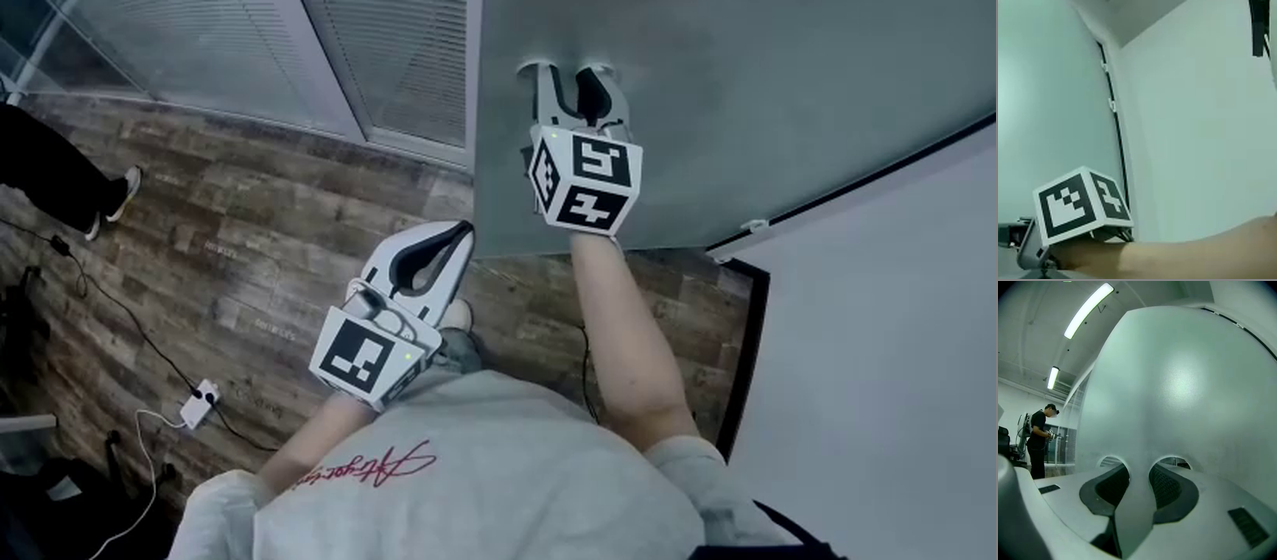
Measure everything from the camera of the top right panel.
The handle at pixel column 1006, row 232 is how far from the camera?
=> 17.7 cm.
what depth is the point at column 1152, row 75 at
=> 141.1 cm.
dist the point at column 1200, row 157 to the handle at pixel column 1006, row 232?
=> 102.9 cm.
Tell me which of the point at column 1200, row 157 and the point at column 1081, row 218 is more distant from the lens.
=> The point at column 1200, row 157.
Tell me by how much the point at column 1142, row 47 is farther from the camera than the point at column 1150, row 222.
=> 56.6 cm.
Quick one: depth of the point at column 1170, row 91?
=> 130.4 cm.
